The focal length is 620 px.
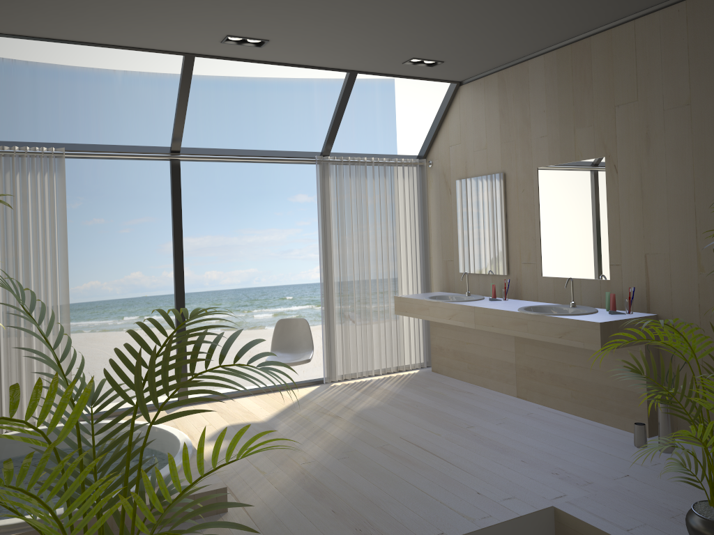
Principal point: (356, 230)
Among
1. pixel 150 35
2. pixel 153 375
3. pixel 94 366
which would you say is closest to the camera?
pixel 153 375

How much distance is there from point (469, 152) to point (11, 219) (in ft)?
12.4

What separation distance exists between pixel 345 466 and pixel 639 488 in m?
1.59

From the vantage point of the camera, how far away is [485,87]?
5.43 meters

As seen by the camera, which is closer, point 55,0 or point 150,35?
point 55,0

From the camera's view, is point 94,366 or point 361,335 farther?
point 94,366

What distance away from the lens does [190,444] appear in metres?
3.66

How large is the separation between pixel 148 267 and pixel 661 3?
1317 cm

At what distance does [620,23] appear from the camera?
4.18 m

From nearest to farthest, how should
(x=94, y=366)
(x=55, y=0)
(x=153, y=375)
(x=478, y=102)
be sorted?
1. (x=153, y=375)
2. (x=55, y=0)
3. (x=478, y=102)
4. (x=94, y=366)

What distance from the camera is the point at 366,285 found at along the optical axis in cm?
586

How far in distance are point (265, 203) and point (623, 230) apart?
1231 cm

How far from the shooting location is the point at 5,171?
4.47m

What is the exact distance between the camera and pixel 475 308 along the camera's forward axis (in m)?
4.81

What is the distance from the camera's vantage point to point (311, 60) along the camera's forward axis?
15.9 feet

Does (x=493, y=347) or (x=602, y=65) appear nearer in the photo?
(x=602, y=65)

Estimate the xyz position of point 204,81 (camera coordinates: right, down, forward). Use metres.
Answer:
(-3.81, -3.74, 15.43)

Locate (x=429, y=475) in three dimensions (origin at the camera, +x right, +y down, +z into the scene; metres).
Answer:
(0.41, 1.37, 3.45)

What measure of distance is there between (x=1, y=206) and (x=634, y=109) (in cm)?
449

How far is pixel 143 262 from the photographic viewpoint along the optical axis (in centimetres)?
1480

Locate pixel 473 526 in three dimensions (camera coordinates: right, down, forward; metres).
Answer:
(0.54, 1.36, 2.83)

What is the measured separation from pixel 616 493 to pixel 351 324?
3012 millimetres

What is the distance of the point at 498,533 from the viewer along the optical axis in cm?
284
